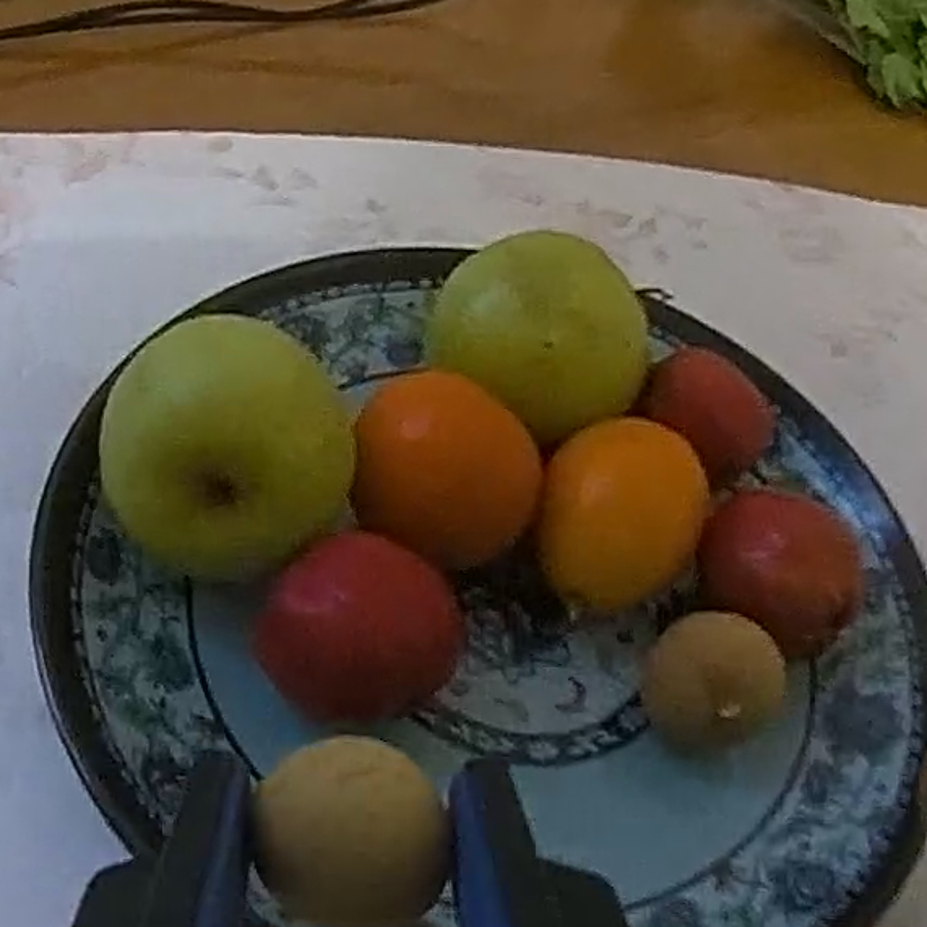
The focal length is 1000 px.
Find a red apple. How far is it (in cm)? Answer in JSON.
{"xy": [357, 632], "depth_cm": 14.9}
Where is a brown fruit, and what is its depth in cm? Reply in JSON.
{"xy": [718, 668], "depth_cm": 15.8}
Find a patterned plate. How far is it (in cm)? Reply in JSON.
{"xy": [754, 866], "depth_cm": 15.4}
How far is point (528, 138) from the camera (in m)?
0.322
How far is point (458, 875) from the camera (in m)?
0.113
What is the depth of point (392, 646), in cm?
15.0
